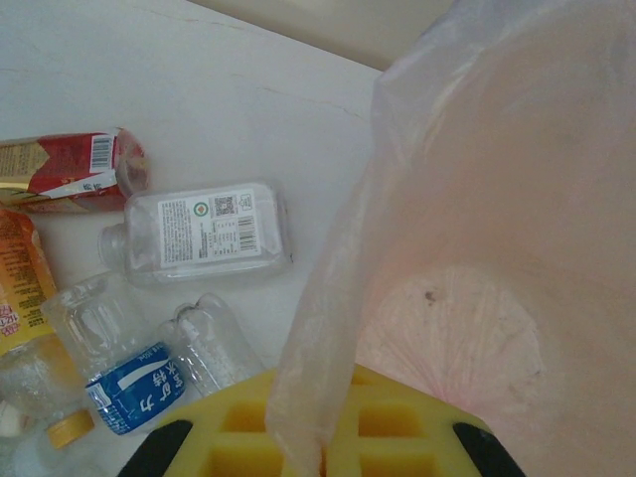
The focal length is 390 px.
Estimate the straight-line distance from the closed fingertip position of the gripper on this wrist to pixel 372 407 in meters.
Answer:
0.03

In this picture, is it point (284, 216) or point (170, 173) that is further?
point (170, 173)

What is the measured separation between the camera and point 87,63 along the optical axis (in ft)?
1.40

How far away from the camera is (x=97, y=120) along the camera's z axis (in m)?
0.41

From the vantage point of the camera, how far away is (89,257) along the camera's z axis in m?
0.37

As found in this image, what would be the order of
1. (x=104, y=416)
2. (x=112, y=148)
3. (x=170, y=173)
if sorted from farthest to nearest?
(x=170, y=173) → (x=112, y=148) → (x=104, y=416)

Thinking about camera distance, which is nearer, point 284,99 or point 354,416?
point 354,416

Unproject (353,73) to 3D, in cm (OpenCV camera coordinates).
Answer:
(4.1, -18.2, 42.7)

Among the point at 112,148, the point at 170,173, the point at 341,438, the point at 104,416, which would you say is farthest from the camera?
the point at 170,173

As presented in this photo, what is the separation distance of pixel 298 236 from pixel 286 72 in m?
0.19

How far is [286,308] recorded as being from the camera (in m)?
0.36

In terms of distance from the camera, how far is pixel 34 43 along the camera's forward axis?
0.43 m

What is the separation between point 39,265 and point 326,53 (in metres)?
0.35

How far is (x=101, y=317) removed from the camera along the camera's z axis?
0.967ft

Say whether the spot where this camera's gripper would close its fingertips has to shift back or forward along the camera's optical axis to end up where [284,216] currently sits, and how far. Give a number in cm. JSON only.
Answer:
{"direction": "forward", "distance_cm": 24.4}

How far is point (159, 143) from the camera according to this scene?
404mm

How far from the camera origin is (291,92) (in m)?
0.42

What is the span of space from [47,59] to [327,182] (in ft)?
1.11

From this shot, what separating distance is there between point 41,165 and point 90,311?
0.14 m

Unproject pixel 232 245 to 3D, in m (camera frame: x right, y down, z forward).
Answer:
(-0.070, 0.006, 0.328)

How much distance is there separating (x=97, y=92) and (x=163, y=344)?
0.28m

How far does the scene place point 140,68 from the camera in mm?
425

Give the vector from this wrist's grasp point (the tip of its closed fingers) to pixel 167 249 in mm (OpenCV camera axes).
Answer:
(-126, -24, 233)

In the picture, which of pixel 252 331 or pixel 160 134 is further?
pixel 160 134

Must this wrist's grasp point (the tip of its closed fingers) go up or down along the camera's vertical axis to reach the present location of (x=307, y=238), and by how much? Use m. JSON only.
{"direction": "up", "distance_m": 0.033}

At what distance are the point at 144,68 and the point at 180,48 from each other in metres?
0.04

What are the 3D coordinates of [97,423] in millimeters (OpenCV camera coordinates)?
(-184, 156, 325)
